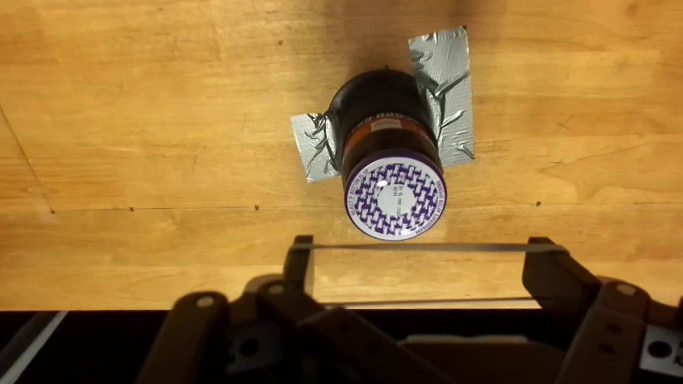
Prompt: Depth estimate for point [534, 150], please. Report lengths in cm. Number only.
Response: 38.3

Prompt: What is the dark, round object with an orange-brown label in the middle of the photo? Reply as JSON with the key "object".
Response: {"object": "jar"}

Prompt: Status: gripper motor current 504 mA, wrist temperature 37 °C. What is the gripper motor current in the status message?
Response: The gripper motor current is 504 mA.

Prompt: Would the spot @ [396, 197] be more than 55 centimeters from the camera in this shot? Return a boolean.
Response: False

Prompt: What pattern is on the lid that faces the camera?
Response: Purple and white woven pattern

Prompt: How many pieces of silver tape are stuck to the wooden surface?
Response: Two pieces

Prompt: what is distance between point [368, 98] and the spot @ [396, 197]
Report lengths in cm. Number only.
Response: 9.7

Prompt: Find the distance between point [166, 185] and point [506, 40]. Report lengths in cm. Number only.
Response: 35.1

